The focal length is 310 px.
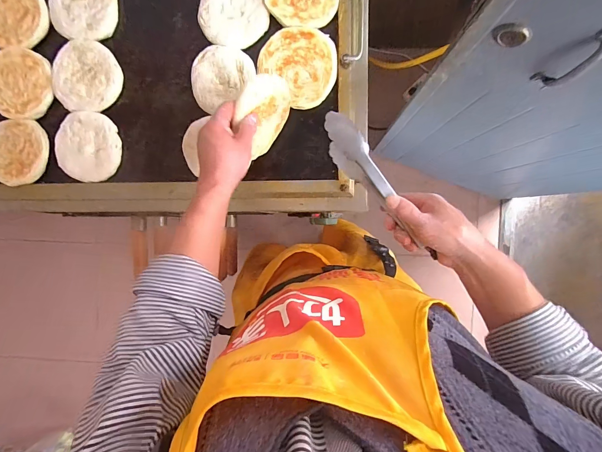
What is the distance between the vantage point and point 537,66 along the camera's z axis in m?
0.489

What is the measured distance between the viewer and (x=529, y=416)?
0.203m

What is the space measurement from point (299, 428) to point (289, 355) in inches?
2.21

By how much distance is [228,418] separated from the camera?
22.2 cm

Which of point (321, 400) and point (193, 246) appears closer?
point (321, 400)

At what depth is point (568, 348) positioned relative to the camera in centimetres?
33.5

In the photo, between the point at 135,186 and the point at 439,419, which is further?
the point at 135,186

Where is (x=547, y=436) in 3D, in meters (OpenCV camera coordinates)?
(0.151, 0.128, 0.190)

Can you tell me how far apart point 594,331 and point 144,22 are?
6.168ft

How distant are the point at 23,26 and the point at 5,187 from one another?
301mm

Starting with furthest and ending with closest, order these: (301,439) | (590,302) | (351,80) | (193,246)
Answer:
1. (590,302)
2. (351,80)
3. (193,246)
4. (301,439)

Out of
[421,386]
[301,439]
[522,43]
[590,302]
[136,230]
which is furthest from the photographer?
[590,302]

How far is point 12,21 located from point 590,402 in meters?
0.974

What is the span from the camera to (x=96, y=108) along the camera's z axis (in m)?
0.582

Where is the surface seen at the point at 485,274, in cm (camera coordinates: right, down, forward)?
(22.4, 5.9, 37.8)

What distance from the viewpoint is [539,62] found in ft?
1.577

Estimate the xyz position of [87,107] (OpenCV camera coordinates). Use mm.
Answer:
(-399, -221, 581)

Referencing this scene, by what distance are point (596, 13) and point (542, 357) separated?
16.24 inches

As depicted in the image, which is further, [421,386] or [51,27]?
[51,27]

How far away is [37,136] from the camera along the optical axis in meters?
0.589

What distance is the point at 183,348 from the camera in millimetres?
345

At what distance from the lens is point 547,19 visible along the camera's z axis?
1.332 ft

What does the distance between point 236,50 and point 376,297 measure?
49.3 centimetres
